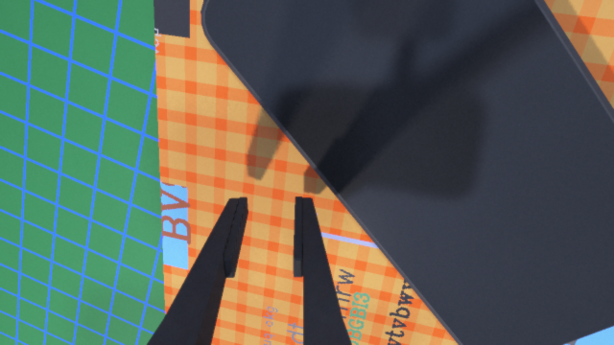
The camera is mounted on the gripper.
Question: depth of the spot at 47,230
1: 0.081 m
2: 0.163 m
3: 0.057 m
4: 0.115 m
Answer: 2

Question: depth of the phone near 448,149
1: 0.072 m
2: 0.032 m
3: 0.048 m
4: 0.108 m
Answer: 4

Question: depth of the spot at 148,68
1: 0.079 m
2: 0.128 m
3: 0.048 m
4: 0.208 m
Answer: 2

